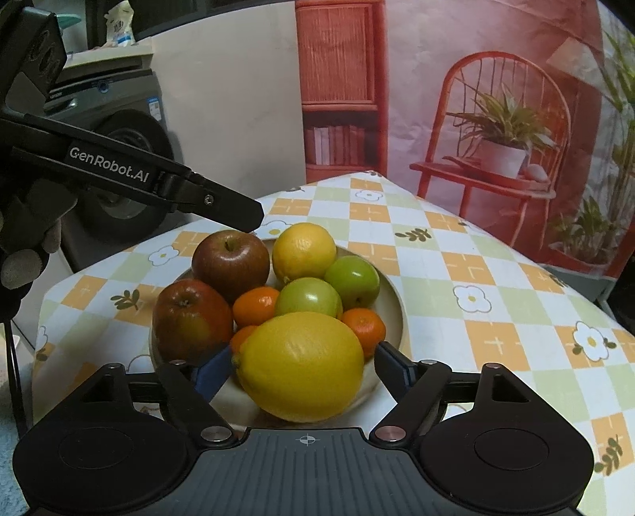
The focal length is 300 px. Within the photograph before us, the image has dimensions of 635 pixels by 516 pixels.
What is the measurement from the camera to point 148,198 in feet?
0.341

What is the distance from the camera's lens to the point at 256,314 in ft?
0.679

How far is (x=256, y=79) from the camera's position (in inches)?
34.28

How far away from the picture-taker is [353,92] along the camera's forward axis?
1.952 feet

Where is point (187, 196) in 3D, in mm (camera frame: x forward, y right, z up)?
(124, -53, 37)

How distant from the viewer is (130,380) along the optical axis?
7.8 cm

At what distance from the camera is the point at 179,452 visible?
0.048 meters

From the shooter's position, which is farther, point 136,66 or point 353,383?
point 136,66

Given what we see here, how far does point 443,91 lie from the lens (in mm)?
542

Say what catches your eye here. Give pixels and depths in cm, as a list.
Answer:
- big yellow lemon (302,365): 11.3 cm
- washing machine (135,98): 81.4 cm
- cream plate (393,294): 22.8 cm

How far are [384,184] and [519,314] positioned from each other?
33.5cm

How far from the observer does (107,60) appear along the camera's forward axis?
647mm

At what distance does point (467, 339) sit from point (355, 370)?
0.151m

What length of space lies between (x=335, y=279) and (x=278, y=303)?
53 mm

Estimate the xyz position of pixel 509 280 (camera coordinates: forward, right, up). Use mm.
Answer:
(274, 230, -4)

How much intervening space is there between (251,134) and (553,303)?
1.063 metres

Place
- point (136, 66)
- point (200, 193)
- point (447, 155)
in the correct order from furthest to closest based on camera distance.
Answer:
1. point (136, 66)
2. point (447, 155)
3. point (200, 193)

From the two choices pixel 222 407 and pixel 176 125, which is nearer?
pixel 222 407
